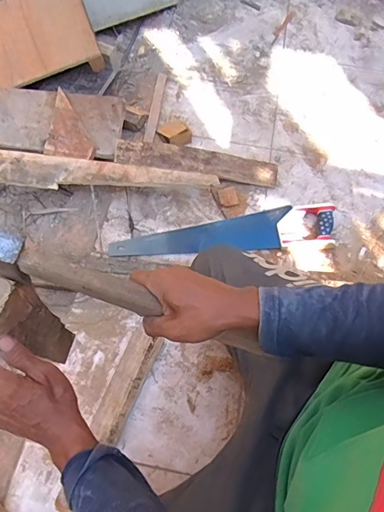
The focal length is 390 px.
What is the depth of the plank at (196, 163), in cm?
95.4
